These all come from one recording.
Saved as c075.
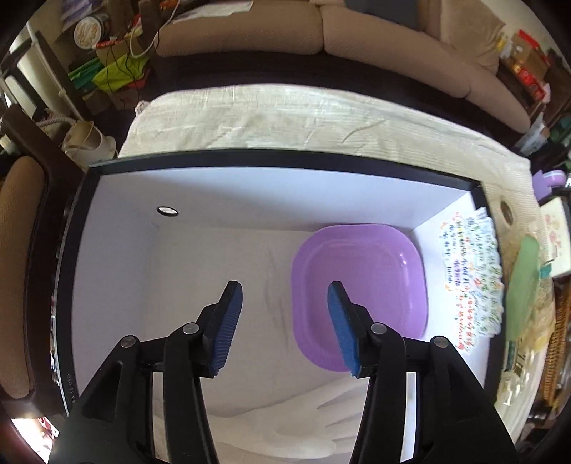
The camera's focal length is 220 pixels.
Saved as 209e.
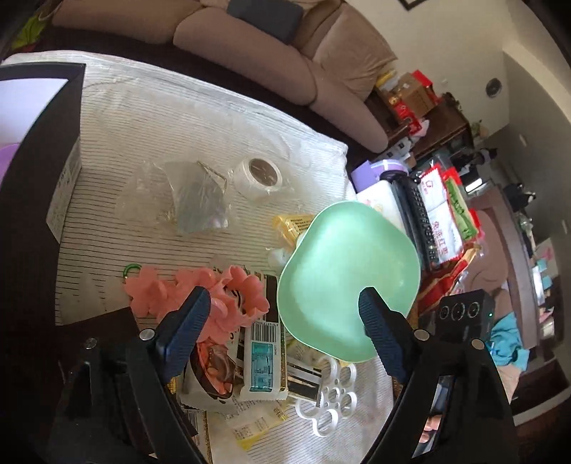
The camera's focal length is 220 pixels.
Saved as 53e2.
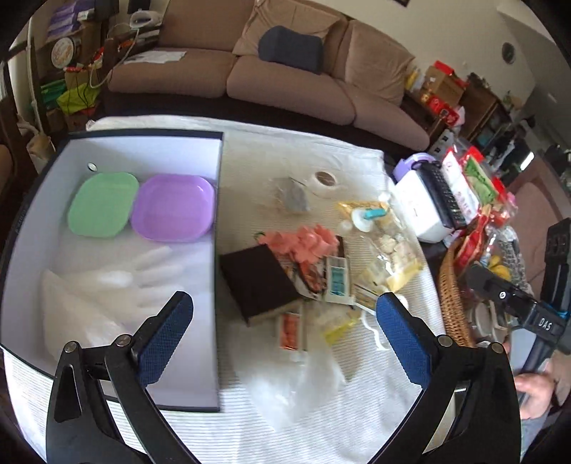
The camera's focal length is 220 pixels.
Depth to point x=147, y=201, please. Point x=147, y=201 appears at a camera distance of 0.299 m.
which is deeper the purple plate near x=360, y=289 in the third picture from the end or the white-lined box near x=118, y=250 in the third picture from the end Between the purple plate near x=360, y=289 in the third picture from the end and the white-lined box near x=118, y=250 in the third picture from the end, the object deeper in the scene is the purple plate.
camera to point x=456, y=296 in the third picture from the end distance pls Seen from the camera, point x=456, y=296 in the third picture from the end lies at a depth of 0.127 m.
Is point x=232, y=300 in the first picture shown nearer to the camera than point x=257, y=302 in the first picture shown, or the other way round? When point x=257, y=302 in the first picture shown and point x=232, y=300 in the first picture shown are compared by distance to the camera, the closer is point x=232, y=300 in the first picture shown.
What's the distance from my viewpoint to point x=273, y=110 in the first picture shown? From the lens, point x=273, y=110 in the first picture shown is about 0.260 m away.
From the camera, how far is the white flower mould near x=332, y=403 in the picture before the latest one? Measured from the camera, the white flower mould near x=332, y=403 in the picture before the latest one is 0.198 m away.
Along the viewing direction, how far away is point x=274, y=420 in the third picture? Seen from the camera, point x=274, y=420 in the third picture lies at a depth of 0.195 m.
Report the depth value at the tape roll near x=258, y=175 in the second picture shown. The z-distance from the camera to the tape roll near x=258, y=175 in the second picture shown is 0.259 m.
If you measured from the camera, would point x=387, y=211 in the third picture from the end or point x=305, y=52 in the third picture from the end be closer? Comparing point x=387, y=211 in the third picture from the end with point x=305, y=52 in the third picture from the end, the nearer to the camera is point x=387, y=211 in the third picture from the end.
